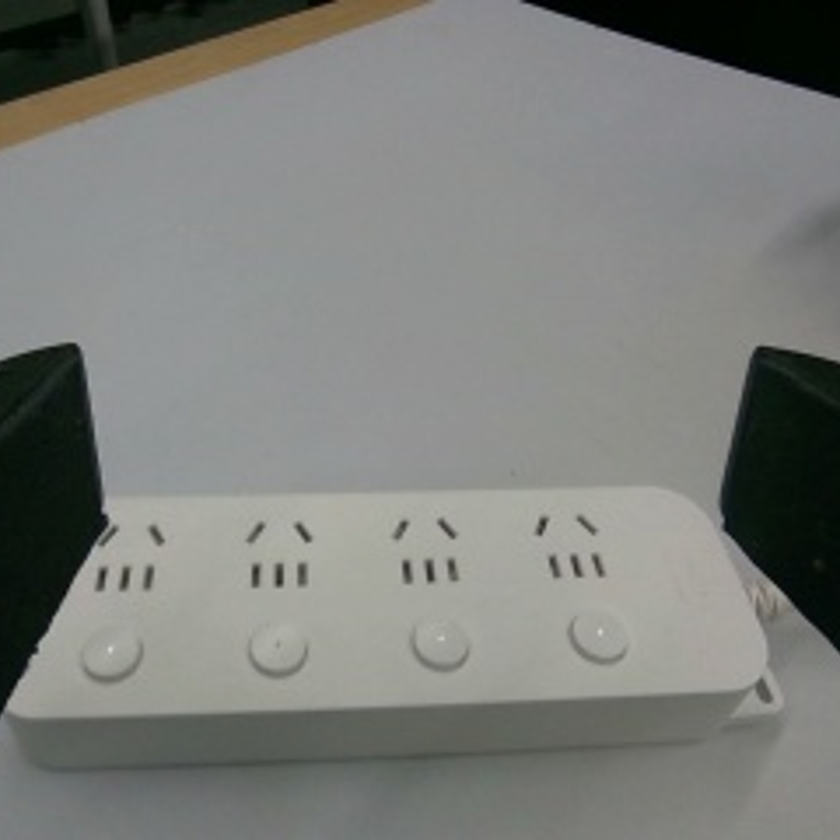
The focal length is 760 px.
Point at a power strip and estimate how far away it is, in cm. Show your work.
Position in the image: (292, 628)
Endpoints: (386, 496), (395, 755)
Apparent span = sqrt((395 - 386)^2 + (755 - 496)^2) = 259 px
Actual span ≈ 7.2 cm
Distance = focal length * actual span / apparent span = 760 * 7.2 / 259 = 21.1 cm
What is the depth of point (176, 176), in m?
0.43
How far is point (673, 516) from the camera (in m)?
0.23
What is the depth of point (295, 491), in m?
0.27
